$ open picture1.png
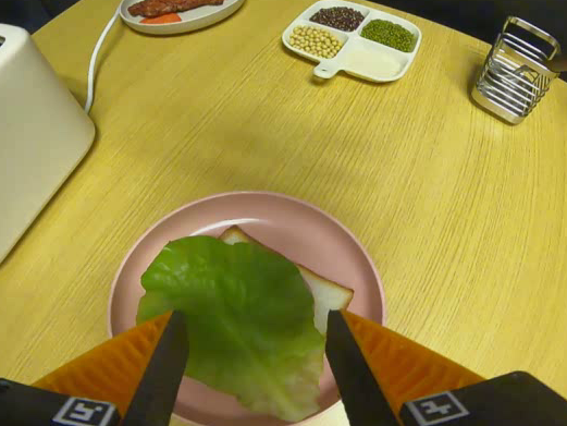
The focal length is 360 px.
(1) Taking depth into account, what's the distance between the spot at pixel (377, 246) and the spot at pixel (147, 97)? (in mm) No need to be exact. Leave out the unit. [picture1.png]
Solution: 305
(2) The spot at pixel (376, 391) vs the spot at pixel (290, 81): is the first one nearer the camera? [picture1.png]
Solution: Yes
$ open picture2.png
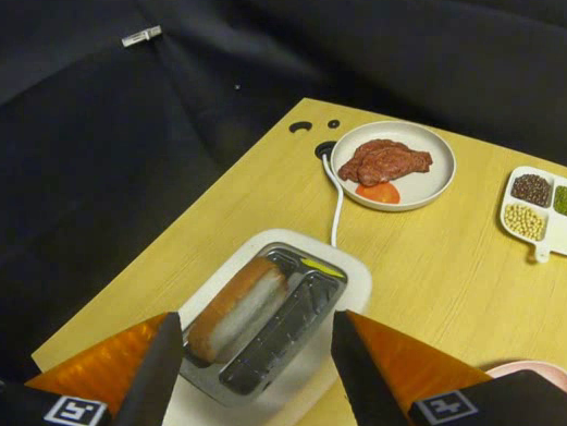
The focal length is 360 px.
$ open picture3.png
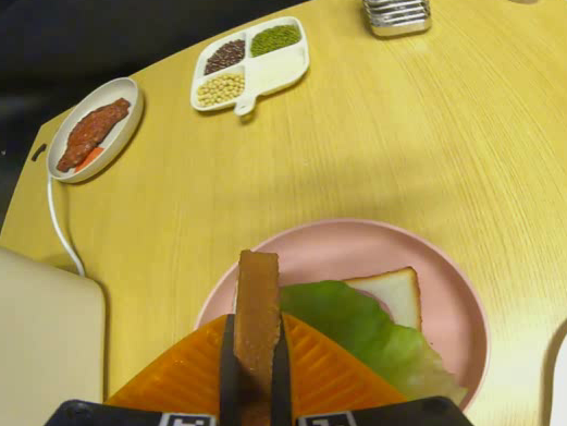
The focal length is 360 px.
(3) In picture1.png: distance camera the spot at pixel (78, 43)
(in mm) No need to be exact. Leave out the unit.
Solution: 423
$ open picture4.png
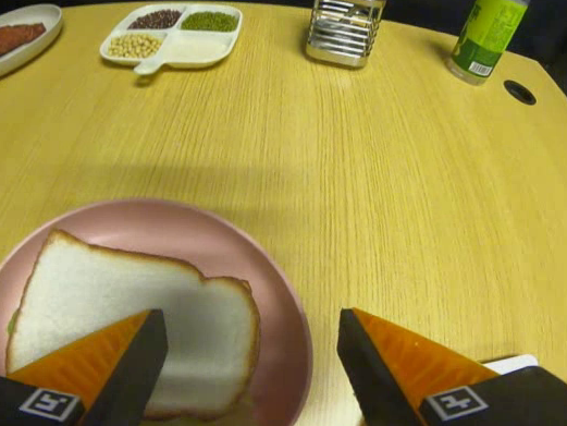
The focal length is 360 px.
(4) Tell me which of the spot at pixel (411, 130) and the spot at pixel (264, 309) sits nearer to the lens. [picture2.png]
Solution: spot at pixel (264, 309)
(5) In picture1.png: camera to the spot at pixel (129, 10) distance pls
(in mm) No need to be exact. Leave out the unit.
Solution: 426
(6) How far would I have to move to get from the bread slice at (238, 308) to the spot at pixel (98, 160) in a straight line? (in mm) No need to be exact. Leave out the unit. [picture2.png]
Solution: 697
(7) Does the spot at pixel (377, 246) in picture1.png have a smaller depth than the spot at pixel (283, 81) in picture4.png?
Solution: Yes
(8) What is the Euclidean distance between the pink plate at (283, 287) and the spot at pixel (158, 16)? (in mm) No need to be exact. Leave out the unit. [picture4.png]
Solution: 417
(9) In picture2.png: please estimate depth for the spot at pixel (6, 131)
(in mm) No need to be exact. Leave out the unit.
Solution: 554
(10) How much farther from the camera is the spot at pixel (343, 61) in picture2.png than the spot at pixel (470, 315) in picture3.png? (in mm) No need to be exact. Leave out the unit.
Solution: 459
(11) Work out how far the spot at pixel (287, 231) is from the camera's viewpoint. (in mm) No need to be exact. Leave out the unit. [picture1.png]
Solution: 284
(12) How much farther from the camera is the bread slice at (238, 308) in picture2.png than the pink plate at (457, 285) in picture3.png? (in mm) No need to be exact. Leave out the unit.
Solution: 41
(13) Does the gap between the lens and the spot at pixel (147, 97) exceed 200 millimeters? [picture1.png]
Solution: Yes
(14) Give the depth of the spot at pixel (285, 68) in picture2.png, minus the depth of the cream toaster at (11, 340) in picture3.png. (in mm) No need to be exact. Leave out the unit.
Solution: 558
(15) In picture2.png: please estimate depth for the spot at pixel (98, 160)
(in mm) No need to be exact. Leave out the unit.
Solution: 765
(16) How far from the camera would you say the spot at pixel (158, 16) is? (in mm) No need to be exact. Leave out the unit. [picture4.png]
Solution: 376
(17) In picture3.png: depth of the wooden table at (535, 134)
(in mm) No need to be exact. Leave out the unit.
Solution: 236
